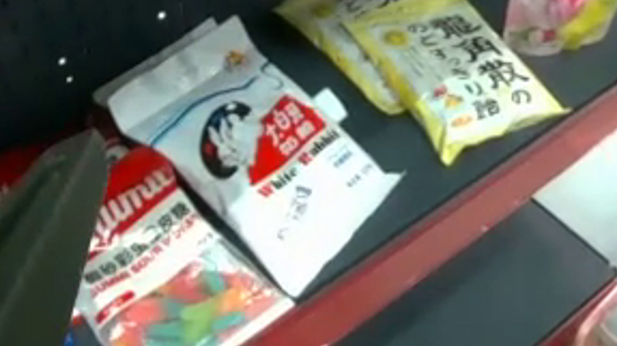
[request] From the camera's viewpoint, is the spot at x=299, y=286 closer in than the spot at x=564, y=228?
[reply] Yes
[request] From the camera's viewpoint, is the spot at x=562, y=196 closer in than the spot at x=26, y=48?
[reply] No
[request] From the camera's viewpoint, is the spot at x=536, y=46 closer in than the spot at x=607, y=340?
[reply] Yes
